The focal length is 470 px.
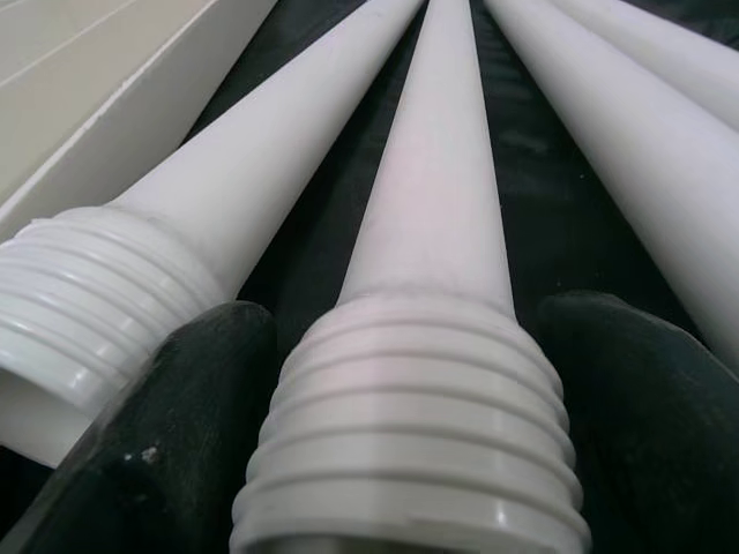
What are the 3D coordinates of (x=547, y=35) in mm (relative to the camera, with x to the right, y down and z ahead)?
(70, -91, 184)

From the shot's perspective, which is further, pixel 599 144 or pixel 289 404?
pixel 599 144

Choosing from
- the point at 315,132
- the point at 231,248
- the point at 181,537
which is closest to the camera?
the point at 181,537

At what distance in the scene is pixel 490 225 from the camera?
9.8 cm

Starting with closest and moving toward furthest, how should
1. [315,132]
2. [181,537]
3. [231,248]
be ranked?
[181,537] < [231,248] < [315,132]

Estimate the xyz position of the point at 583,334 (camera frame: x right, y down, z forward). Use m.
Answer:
(0.035, 0.011, 0.076)

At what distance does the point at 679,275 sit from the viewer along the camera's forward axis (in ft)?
0.35

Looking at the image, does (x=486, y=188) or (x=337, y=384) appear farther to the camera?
(x=486, y=188)

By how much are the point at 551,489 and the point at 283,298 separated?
0.08 m

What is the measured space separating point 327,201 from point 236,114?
0.122 ft

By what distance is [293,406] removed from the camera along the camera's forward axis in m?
0.06

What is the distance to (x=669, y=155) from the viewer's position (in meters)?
0.12

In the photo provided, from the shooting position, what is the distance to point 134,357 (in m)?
0.07

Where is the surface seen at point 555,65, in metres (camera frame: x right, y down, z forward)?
(0.067, -0.073, 0.169)

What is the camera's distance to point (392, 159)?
12.3 cm

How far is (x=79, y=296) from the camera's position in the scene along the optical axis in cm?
7.0

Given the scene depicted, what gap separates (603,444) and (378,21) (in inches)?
7.41

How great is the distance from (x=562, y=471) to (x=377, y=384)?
0.082ft

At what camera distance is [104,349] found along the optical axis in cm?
6.9

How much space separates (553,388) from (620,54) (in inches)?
5.70

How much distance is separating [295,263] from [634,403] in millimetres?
90

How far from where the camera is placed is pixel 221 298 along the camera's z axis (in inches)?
3.57

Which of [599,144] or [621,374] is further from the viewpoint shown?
[599,144]
